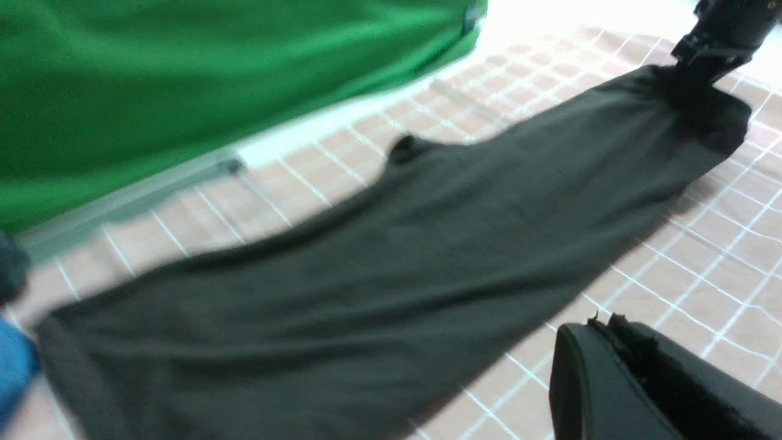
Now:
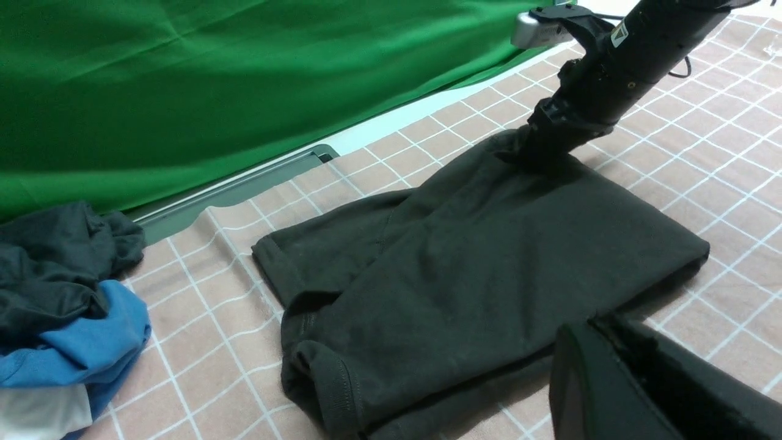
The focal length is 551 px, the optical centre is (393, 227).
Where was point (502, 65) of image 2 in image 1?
[413, 75]
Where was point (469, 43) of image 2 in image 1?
[384, 51]
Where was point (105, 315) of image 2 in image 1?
out of view
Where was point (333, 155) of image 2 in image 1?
[244, 166]
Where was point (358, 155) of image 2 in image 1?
[271, 166]
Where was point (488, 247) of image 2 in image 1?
[405, 263]
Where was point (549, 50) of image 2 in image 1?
[461, 62]
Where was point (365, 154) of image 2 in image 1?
[279, 165]
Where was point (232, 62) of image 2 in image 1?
[127, 65]
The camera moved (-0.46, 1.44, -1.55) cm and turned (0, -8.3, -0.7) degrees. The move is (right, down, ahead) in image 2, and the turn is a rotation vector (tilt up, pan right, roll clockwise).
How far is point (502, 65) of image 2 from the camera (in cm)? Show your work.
Same point in image 1: (413, 75)
Lens distortion: small
Without the rotation = (413, 75) rotated by (0, 8.3, 0.7) degrees = (496, 73)
Shift in y = 73 − 65 = 8 px, too small to triangulate
Depth ≈ 74.4 cm
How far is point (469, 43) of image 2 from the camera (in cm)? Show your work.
Same point in image 1: (384, 51)
Lens distortion: small
Without the rotation = (384, 51) rotated by (0, 8.3, 0.7) degrees = (466, 50)
Shift in y = 50 − 43 = 7 px, too small to triangulate
Depth ≈ 70.4 cm
